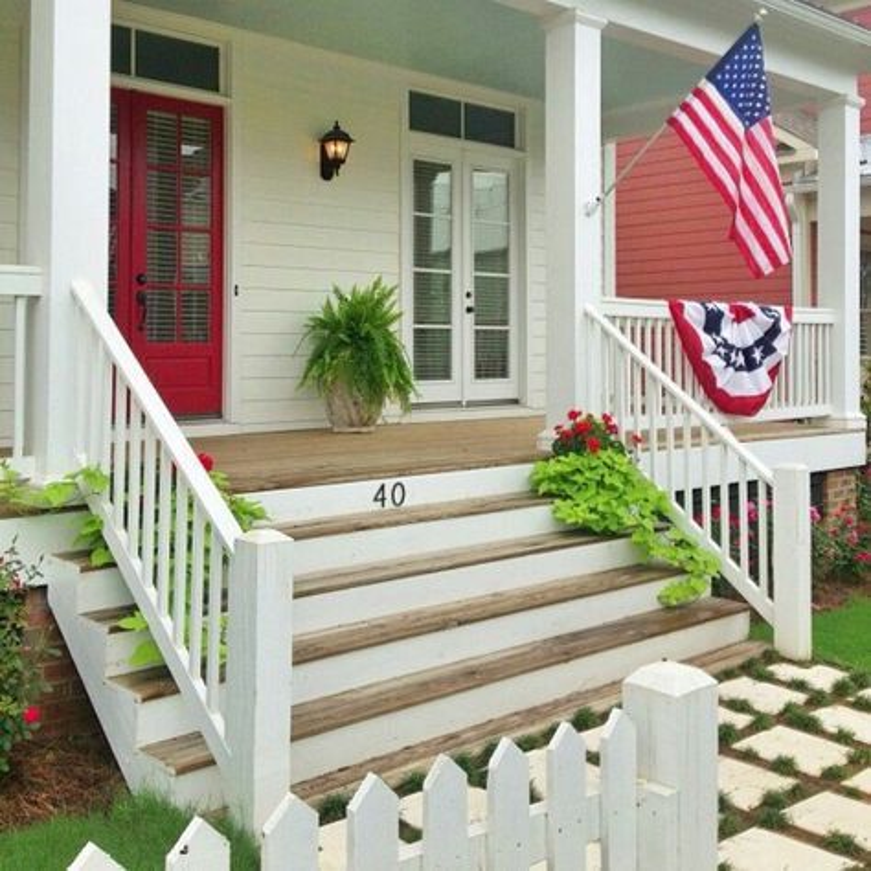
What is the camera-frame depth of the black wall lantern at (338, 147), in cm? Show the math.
Opposite edges: (341, 127), (322, 179)
Physical size across the view ~ 36.5 cm
Apparent size = sqrt((341 - 322)**2 + (179 - 127)**2) = 55 px
Focal length ~ 1080 px
Distance from the camera = focal length * physical size / apparent size = 1080 * 36.5 / 55 = 716.7 cm
